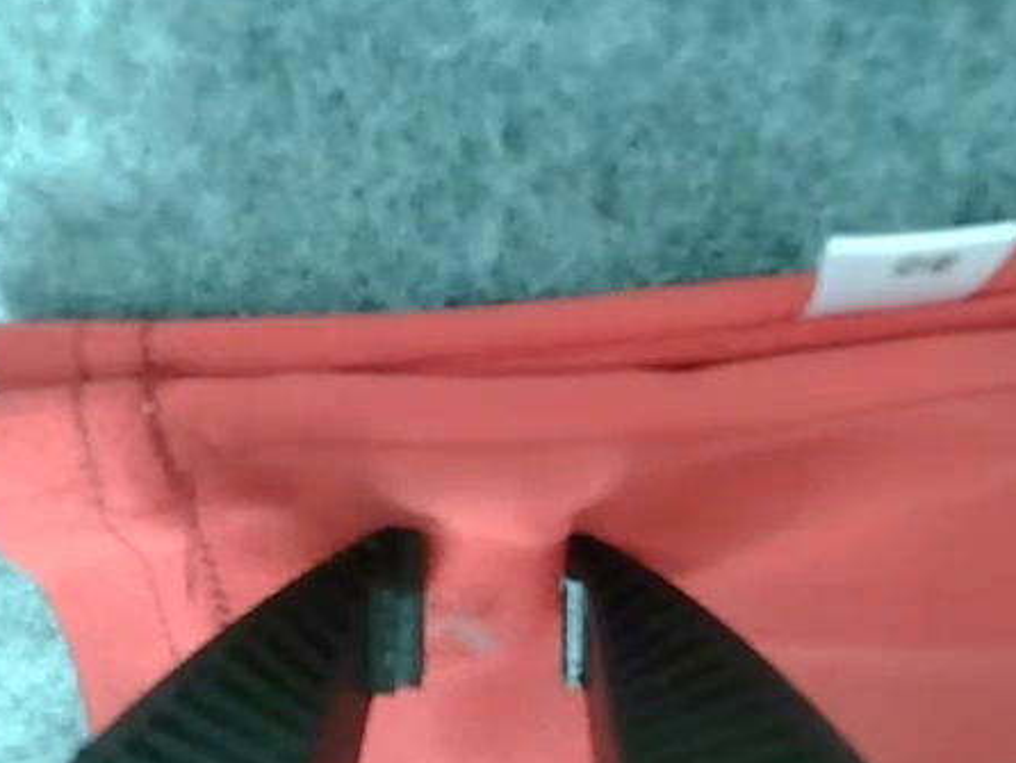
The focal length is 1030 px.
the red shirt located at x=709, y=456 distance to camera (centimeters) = 11.7
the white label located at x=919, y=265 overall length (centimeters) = 2.0
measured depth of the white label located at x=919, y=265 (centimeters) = 10.6
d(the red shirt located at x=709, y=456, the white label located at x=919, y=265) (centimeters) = 3.0
